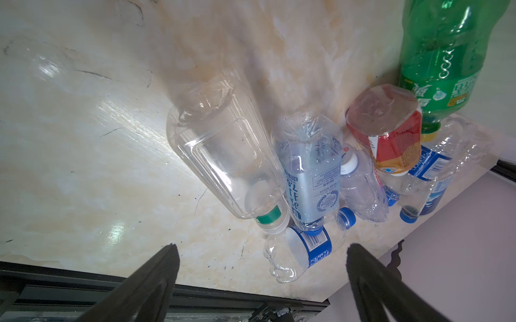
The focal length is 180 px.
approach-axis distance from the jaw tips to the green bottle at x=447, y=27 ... 0.11 m
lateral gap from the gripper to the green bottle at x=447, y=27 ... 0.15 m to the right
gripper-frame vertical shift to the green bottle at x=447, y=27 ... 0.11 m up
